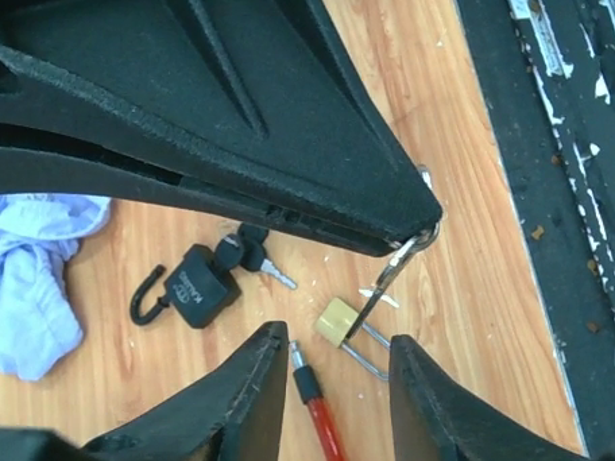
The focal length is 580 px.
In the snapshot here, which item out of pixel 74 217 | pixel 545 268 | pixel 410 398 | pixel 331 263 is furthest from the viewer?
pixel 74 217

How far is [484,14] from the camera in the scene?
1.480ft

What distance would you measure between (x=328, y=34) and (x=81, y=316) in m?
0.518

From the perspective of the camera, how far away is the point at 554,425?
34.9cm

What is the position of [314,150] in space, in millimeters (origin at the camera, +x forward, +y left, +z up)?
(113, -2, 15)

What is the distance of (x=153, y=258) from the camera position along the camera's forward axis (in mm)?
544

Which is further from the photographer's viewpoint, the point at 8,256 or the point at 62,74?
the point at 8,256

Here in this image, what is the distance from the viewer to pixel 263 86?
0.389ft

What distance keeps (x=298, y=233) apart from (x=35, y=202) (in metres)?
0.501

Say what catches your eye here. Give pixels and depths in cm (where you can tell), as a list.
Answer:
- black padlock (198, 287): 47.7 cm
- small brass padlock (341, 322): 42.3 cm
- silver key (389, 270)

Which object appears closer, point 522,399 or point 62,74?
point 62,74

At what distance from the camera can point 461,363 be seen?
38.7 centimetres

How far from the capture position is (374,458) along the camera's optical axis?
399 mm

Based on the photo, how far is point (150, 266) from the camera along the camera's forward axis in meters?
0.544

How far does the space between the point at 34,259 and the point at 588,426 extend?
49.1 cm

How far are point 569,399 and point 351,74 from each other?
0.310 m

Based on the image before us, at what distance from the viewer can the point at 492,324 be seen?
0.384m

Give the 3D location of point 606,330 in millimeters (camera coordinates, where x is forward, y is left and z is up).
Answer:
(358, -191, -64)
